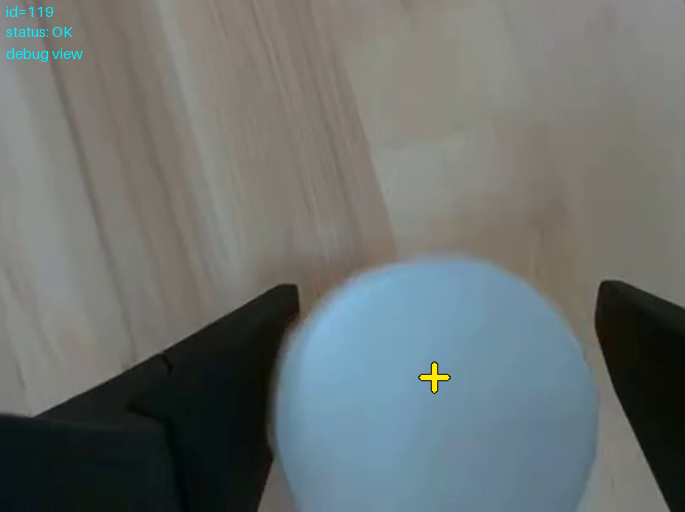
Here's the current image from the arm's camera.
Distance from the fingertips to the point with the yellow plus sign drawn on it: 3.7 centimeters.
